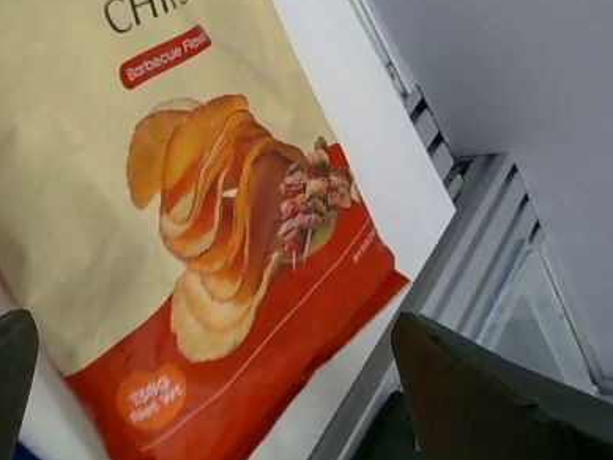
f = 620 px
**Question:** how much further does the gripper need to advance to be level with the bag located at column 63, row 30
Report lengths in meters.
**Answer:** Roughly 0.090 meters.

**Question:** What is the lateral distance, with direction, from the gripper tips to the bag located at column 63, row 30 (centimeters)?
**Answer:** Close to 4.8 centimeters left.

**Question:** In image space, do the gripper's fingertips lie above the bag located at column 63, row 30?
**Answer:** No.

